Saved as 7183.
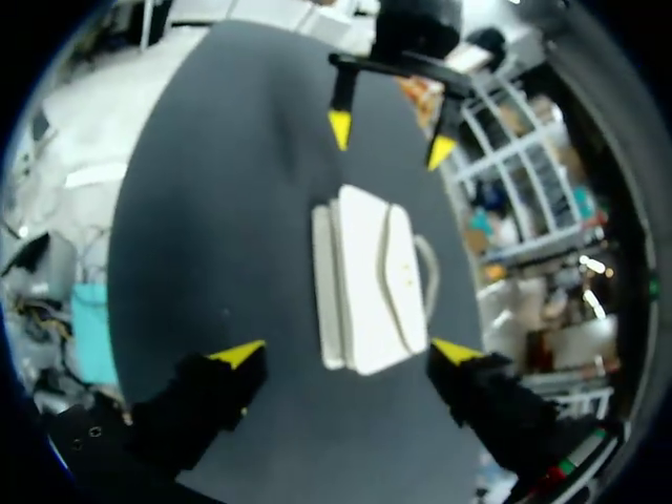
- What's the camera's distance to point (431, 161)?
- 7.6 inches.
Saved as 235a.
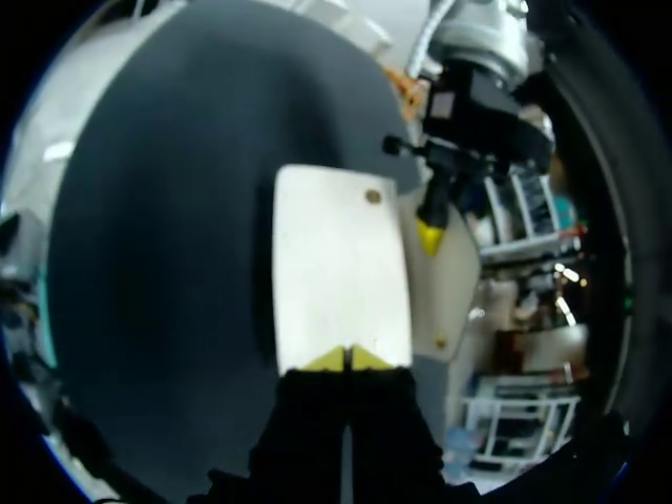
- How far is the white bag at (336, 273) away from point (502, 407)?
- 148.5 inches.
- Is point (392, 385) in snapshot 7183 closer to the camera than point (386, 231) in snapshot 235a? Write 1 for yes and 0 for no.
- 0
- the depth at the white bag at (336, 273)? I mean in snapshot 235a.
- 7.7 inches.
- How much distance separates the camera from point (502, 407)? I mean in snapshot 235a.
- 85.7 inches.
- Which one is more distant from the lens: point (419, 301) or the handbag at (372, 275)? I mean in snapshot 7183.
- Point (419, 301).
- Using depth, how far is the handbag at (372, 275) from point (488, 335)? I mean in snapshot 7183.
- 120.1 inches.
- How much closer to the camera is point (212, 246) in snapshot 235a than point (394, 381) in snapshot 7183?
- 3.8 inches.
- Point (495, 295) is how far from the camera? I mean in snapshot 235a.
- 129.6 inches.
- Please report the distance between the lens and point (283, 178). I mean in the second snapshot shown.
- 7.6 inches.
